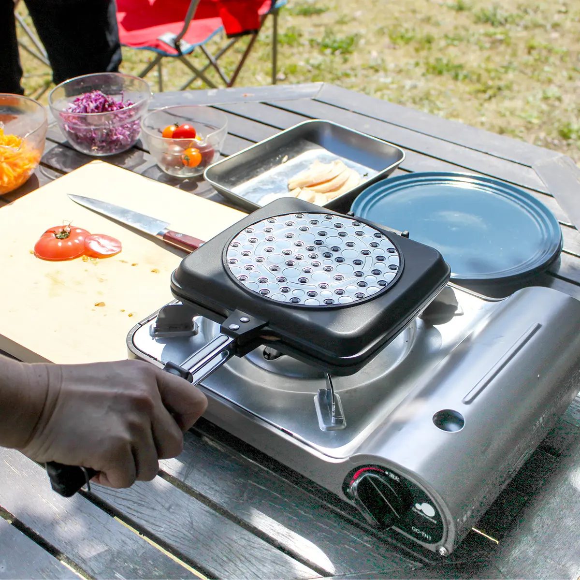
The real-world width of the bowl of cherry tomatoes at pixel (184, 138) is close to 0.11 m.
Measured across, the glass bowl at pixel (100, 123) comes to 0.13 m.
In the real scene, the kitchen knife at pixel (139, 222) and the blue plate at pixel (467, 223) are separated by 0.38 m, point to point.
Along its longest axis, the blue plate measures 0.24 m.
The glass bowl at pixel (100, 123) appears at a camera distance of 1.32 m.
